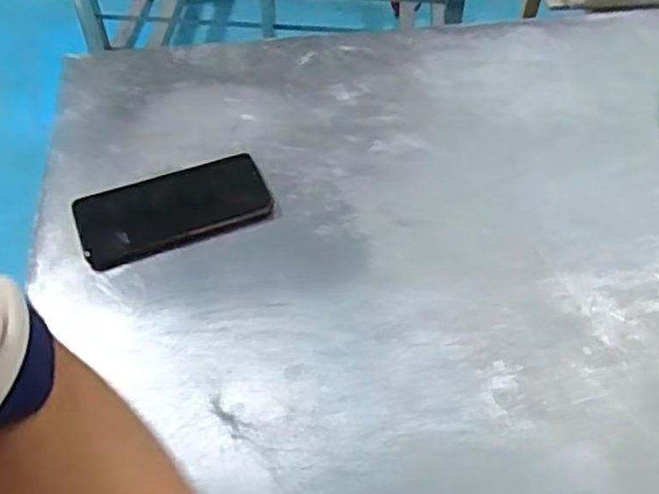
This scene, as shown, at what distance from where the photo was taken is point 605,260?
1.940 feet

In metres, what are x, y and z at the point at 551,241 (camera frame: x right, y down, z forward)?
(0.193, -0.005, 0.599)

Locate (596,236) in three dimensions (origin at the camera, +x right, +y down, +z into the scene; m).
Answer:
(0.237, -0.010, 0.610)

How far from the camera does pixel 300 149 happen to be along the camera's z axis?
0.666 m

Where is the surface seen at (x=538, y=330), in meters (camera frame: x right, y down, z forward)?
(0.163, 0.065, 0.536)

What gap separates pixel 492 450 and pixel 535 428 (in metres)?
0.036

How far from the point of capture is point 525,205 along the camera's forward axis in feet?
2.042

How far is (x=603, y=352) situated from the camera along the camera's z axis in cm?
52.4

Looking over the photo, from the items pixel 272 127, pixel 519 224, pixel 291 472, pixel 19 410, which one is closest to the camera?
pixel 19 410

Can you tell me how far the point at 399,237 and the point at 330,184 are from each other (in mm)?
86

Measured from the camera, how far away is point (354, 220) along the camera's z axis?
608 millimetres

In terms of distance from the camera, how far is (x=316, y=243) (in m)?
0.595

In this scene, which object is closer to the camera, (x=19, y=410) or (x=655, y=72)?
(x=19, y=410)

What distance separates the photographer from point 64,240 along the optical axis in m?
0.594

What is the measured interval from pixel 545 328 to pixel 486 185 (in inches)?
6.18

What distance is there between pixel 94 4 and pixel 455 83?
1.293 m

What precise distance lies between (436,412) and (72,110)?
18.77 inches

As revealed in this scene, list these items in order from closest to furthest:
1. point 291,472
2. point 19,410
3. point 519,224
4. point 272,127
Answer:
point 19,410
point 291,472
point 519,224
point 272,127

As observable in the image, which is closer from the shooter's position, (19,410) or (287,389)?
(19,410)

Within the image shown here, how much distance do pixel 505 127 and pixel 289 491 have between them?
1.363ft

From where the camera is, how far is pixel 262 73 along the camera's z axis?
2.442 ft

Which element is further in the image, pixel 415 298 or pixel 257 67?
pixel 257 67

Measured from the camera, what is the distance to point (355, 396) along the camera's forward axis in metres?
0.501
